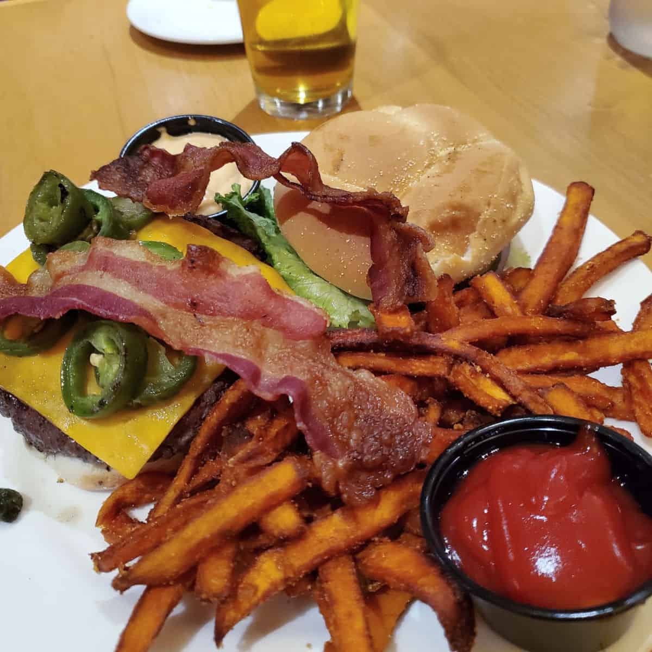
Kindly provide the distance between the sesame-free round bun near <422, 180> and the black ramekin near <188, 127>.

123 millimetres

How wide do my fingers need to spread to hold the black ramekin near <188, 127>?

53 millimetres

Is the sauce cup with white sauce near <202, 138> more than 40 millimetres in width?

yes

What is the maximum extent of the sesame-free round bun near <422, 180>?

107 millimetres

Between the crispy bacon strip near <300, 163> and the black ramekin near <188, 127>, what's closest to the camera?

the crispy bacon strip

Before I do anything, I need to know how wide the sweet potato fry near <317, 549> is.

11 millimetres

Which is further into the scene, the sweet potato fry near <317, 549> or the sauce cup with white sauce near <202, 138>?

the sauce cup with white sauce

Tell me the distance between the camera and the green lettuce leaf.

408 millimetres

